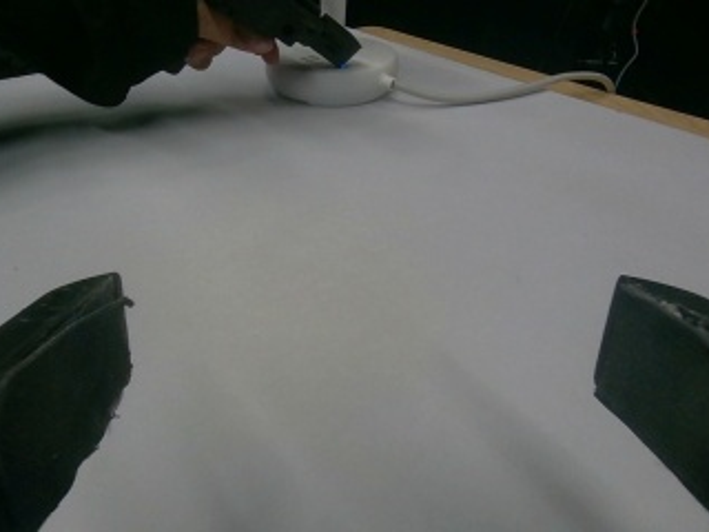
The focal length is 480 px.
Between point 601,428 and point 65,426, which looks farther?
point 601,428

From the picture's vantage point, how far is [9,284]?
221 mm

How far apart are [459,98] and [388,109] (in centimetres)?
6.3

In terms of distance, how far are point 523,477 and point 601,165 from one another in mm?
248

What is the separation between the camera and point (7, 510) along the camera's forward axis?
5.5 centimetres

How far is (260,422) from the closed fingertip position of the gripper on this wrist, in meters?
0.09

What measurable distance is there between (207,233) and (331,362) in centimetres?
11.1

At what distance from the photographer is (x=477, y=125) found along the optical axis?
1.259ft

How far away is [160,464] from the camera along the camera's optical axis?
0.519 feet

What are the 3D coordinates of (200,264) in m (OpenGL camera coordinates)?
(-0.079, 0.001, -0.240)

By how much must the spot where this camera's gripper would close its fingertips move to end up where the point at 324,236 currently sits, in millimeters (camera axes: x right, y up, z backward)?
(-15, 23, -151)

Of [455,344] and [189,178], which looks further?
[189,178]

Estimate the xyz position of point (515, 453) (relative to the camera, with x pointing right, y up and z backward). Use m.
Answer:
(0.055, -0.065, -0.171)

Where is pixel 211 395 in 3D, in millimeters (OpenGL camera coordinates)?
(-55, -50, -181)

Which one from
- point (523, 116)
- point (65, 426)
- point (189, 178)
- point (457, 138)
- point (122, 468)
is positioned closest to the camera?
point (65, 426)

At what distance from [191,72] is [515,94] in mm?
304

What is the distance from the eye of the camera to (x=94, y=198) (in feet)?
0.93

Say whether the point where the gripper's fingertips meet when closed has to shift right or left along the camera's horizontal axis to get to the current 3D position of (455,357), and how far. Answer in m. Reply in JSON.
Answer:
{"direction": "right", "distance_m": 0.042}

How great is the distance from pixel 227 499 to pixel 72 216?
200 millimetres

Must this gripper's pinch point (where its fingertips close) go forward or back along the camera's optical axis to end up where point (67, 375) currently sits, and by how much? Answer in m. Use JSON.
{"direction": "back", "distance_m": 0.047}

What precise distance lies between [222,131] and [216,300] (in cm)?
18.6

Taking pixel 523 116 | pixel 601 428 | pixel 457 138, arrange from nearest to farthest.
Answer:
1. pixel 601 428
2. pixel 457 138
3. pixel 523 116

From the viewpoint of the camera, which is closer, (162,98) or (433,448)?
(433,448)

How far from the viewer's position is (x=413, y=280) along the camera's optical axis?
23.9cm

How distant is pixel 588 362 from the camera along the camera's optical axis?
205 millimetres

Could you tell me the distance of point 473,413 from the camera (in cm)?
18.2

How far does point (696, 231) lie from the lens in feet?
0.93
